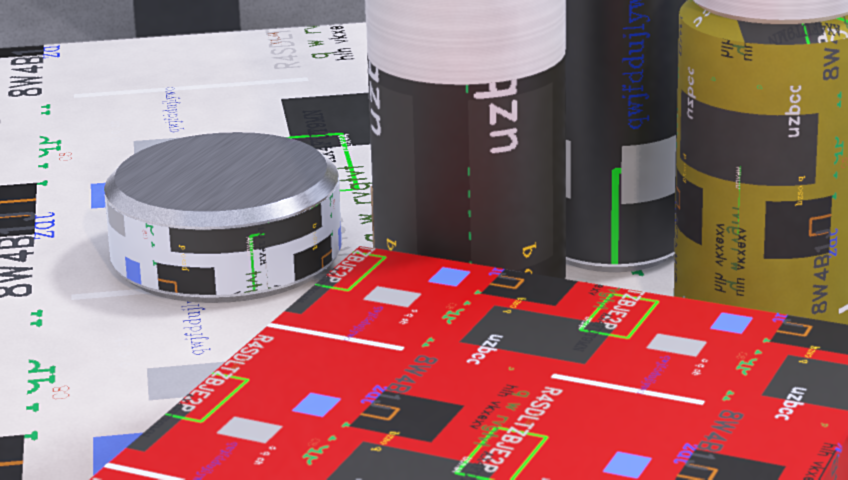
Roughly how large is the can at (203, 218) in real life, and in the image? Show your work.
Physical span ≈ 8.4 cm
Endpoints: (107, 227), (340, 207)
Apparent span = sqrt((340 - 107)^2 + (227 - 207)^2) = 234 px
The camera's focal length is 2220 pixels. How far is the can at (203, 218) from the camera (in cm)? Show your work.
Depth = focal length * physical span / apparent span = 2220 * 8.4 / 234 = 79.7 cm
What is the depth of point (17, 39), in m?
3.326
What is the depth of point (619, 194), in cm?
78.2
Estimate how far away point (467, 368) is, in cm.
59.3
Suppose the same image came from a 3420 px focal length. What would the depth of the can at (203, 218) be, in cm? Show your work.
Depth = focal length * physical span / apparent span = 3420 * 8.4 / 234 = 122.8 cm
